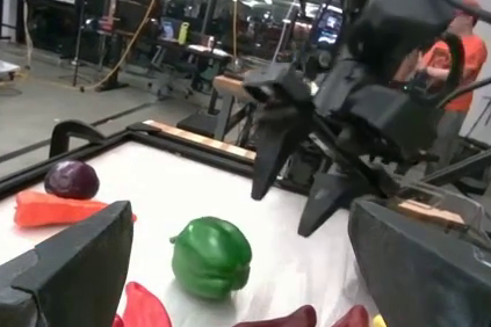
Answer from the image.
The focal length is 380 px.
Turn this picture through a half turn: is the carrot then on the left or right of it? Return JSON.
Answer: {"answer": "right"}
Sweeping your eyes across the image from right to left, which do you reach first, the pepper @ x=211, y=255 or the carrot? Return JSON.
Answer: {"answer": "the pepper"}
